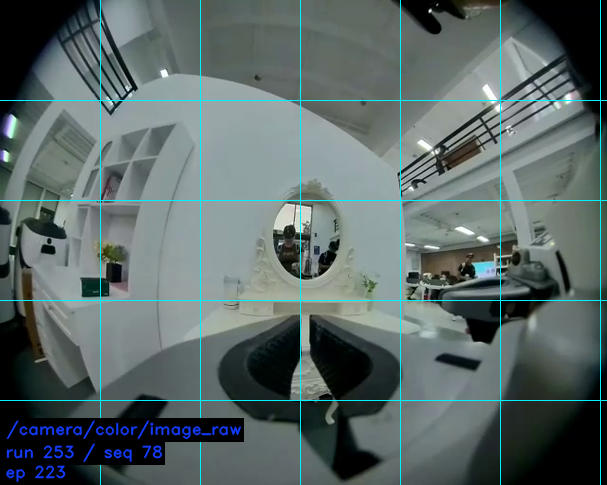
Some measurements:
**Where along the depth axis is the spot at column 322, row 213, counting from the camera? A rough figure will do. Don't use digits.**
Ninety-six centimetres.

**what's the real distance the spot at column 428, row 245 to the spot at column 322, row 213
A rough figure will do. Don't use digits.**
Six hundred forty centimetres.

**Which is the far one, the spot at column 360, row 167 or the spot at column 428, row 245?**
The spot at column 428, row 245.

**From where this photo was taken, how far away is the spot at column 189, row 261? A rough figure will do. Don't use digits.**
Seventy-four centimetres.

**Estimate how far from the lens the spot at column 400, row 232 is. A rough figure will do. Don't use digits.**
One hundred ten centimetres.

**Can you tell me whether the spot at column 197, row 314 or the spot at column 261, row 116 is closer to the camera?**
The spot at column 197, row 314.

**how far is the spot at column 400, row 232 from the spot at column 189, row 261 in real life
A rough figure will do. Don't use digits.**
One hundred sixty centimetres.

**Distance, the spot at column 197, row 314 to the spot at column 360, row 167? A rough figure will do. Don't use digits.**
One hundred sixty-five centimetres.

